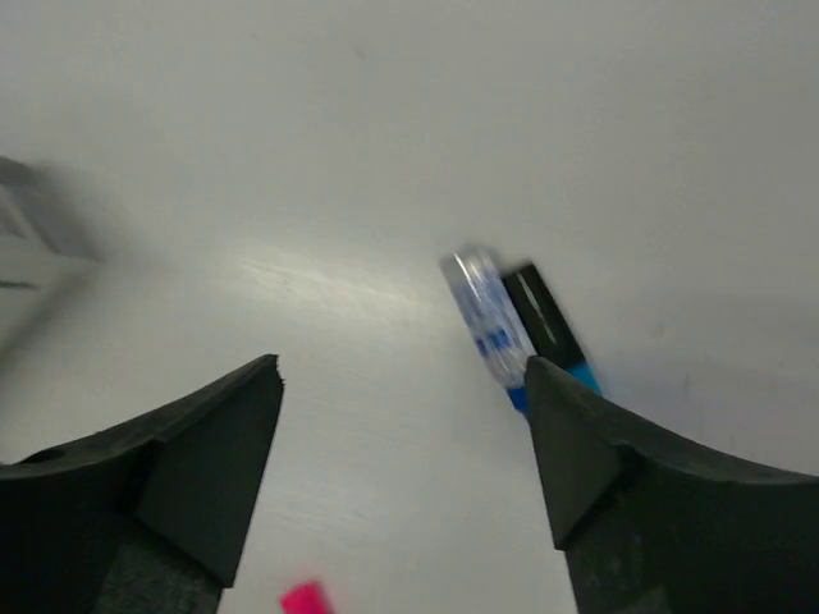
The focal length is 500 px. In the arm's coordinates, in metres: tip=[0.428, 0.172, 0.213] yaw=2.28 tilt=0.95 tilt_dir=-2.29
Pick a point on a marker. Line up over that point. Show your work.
Marker: pixel (509, 326)
Where the gripper would land: (469, 350)
Error right in the image ≈ 0.028 m
Error up in the image ≈ 0.016 m
Image right, in the arm's axes = (cos(yaw), sin(yaw)) = (cos(2.28), sin(2.28)) = (-0.651, 0.759)
Image up, in the arm's axes = (-sin(yaw), cos(yaw)) = (-0.759, -0.651)
Move = error right · image right + error up · image up = 0.028 · (-0.651, 0.759) + 0.016 · (-0.759, -0.651) = (-0.030, 0.011) m
Goal = tip + move = (0.428, 0.172) + (-0.030, 0.011) = (0.398, 0.183) m
Distance to move = √((-0.030)² + 0.011²) = 0.032 m
Lined up already (within 0.02 m)? 0.032 ≥ 0.02, so no
